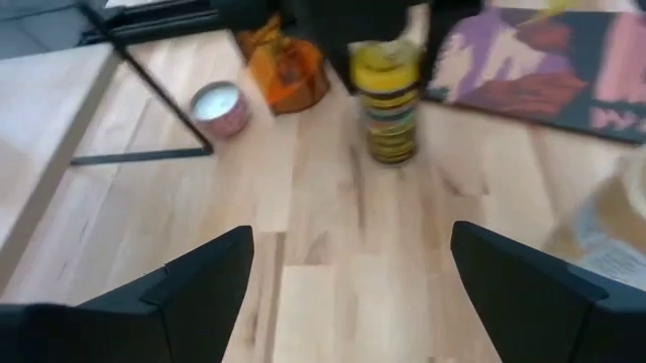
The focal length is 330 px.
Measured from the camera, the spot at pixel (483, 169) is 29 centimetres away.
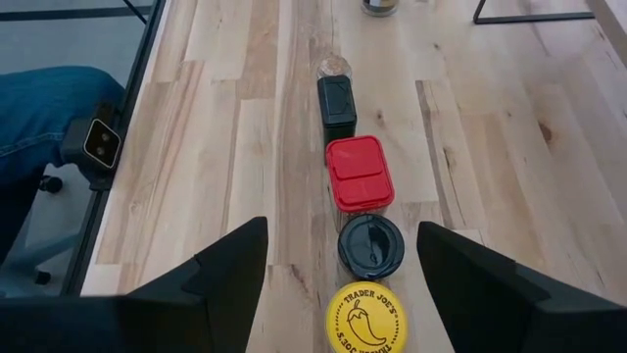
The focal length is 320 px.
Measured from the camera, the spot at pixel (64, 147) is 32 centimetres away.
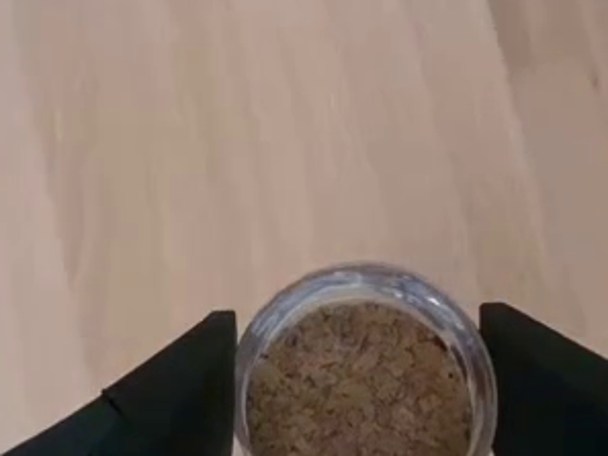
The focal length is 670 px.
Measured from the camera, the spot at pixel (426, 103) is 19 centimetres away.
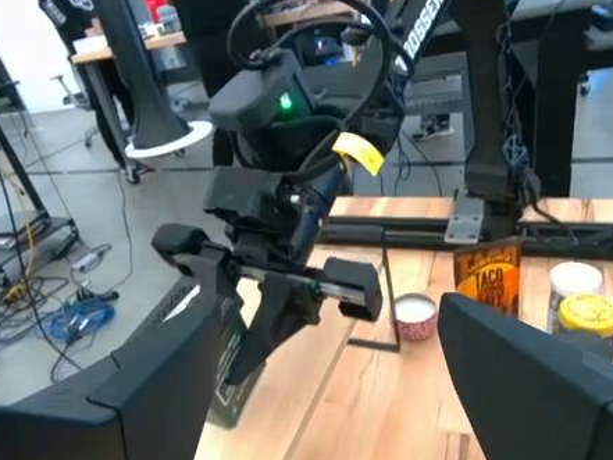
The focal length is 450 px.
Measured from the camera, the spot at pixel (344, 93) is 39 centimetres away.
